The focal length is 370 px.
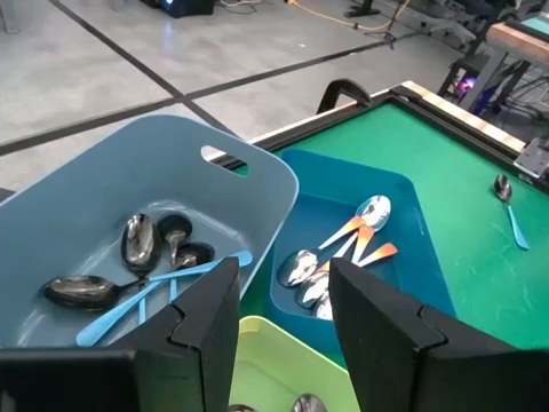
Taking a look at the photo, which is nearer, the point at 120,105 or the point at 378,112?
the point at 378,112

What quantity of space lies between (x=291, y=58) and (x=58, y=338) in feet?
9.405

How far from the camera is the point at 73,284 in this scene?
322 mm

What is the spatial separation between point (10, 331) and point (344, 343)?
30.5 cm

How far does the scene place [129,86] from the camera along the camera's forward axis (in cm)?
207.2

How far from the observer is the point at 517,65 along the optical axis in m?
2.327

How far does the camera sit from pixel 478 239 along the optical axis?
1.884 ft

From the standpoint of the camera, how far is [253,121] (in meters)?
2.118

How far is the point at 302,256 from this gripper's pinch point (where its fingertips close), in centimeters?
33.4

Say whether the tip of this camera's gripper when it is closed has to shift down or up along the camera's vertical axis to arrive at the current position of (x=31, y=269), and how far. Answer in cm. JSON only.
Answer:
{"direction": "down", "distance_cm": 3.3}

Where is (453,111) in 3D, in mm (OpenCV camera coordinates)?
(412, -218, 882)

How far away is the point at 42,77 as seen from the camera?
193.3 centimetres

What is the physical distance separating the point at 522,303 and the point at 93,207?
0.535 metres

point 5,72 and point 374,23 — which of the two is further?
point 374,23

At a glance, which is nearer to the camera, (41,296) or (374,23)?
(41,296)

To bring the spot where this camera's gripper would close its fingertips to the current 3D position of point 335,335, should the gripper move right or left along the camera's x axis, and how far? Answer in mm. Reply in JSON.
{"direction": "right", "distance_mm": 55}

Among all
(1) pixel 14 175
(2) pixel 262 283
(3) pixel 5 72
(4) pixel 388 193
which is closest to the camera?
(2) pixel 262 283

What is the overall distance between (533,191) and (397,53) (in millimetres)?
3212

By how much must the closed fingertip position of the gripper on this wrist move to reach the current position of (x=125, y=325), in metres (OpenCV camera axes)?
(-0.136, 0.087, 0.211)

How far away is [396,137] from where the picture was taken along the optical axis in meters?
0.737

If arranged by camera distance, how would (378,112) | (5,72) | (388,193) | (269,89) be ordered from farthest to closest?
(269,89) > (5,72) > (378,112) > (388,193)

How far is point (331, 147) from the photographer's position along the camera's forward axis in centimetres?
65.5

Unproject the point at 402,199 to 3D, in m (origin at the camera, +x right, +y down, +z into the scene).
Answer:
(0.171, -0.008, 0.513)

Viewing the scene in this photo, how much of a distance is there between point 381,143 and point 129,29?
8.265 ft

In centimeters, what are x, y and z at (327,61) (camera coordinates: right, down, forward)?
(41.9, -115.5, 299.6)

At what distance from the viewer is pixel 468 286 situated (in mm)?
495

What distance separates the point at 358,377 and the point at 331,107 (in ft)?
2.516
